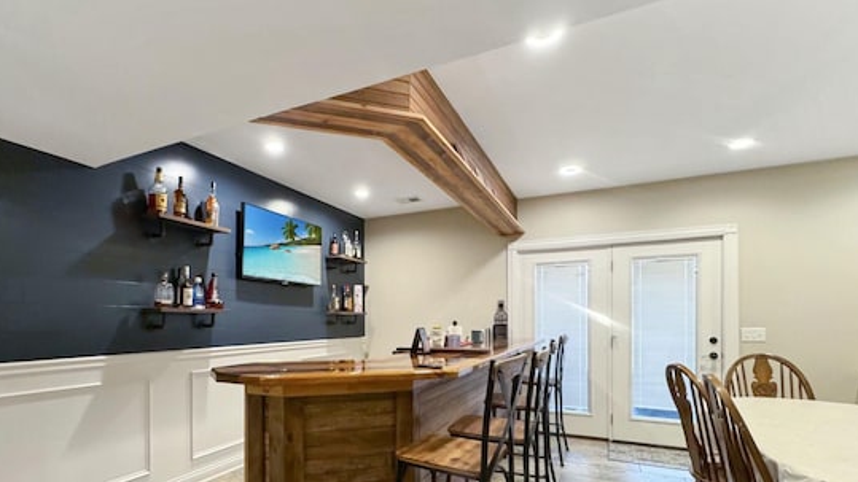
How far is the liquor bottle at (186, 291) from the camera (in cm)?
298.6
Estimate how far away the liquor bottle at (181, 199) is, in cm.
294.5
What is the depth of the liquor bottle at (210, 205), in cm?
313.3
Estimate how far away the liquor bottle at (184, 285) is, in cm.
299.2
